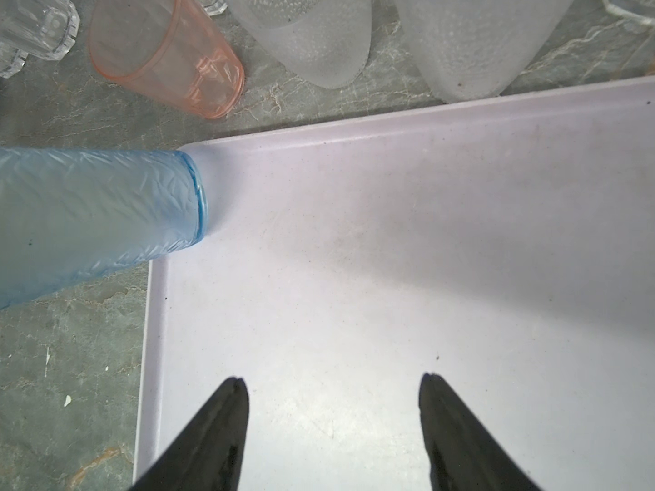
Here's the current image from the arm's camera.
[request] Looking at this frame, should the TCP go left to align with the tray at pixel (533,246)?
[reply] no
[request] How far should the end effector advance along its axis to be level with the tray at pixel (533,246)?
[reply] Around 78 mm to go.
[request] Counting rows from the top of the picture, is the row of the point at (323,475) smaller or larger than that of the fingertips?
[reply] The row number is larger for the point at (323,475).
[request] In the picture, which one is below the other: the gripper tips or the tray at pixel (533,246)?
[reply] The gripper tips appear below the tray at pixel (533,246) in the picture.
